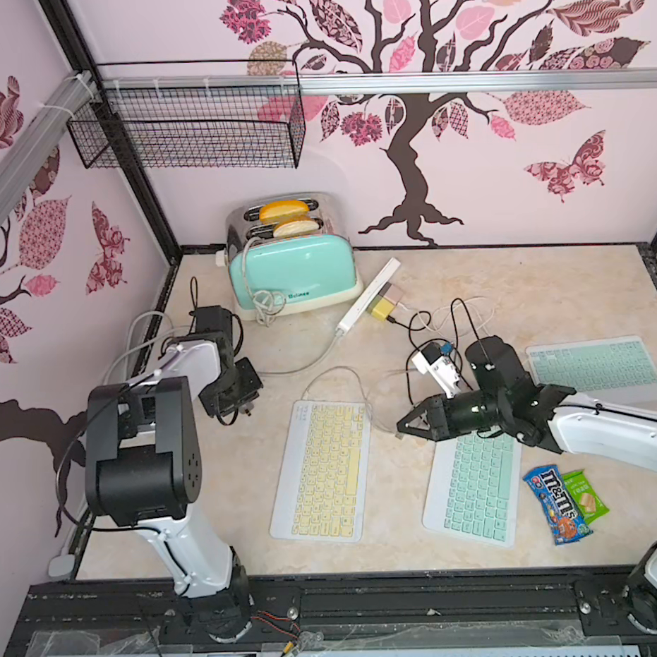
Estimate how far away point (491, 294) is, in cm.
113.7
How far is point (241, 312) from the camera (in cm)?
108.5
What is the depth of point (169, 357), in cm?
63.2
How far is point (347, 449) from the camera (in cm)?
91.2
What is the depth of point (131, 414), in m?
0.535
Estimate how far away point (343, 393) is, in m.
0.998
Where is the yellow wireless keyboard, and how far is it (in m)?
(321, 490), 0.870 m
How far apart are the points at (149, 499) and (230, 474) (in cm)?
42.2
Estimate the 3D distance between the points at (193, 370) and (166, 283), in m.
0.697
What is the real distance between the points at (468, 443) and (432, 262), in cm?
46.7
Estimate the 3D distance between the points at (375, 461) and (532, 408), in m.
0.339
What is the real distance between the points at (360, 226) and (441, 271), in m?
0.225
